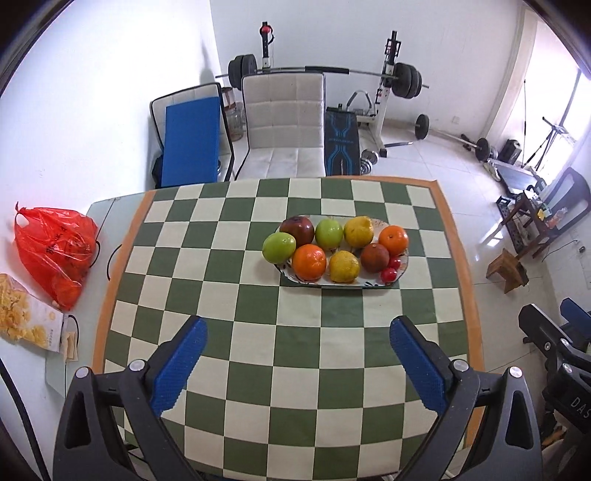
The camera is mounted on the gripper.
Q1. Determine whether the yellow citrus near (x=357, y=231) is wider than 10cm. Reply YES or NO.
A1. NO.

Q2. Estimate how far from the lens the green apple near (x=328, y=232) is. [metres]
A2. 0.415m.

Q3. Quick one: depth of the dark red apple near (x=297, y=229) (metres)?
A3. 0.406m.

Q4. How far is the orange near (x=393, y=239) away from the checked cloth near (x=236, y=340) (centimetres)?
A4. 34.2cm.

